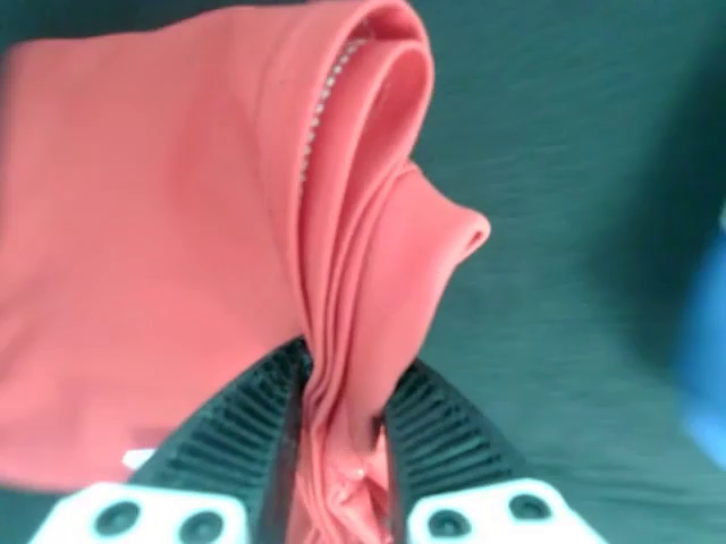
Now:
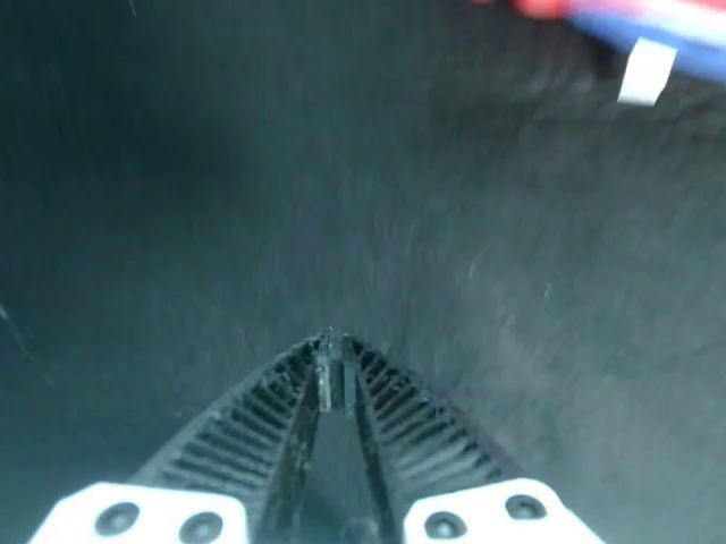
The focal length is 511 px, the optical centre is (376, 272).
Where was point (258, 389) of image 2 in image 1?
on the gripper
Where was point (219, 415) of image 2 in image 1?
on the gripper
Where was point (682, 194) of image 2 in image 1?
out of view
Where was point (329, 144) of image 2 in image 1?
hidden
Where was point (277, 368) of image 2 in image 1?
on the gripper
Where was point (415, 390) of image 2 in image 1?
on the gripper
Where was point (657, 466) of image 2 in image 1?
out of view
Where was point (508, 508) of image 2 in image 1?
on the gripper
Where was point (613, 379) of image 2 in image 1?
out of view
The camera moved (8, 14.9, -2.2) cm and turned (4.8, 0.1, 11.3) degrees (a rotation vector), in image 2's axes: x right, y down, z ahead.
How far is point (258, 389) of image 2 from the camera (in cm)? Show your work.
In image 1: it moves with the camera, so can't triangulate
Depth ≈ 10.5 cm
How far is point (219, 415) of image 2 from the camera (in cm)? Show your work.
In image 1: it moves with the camera, so can't triangulate
Depth ≈ 9.6 cm
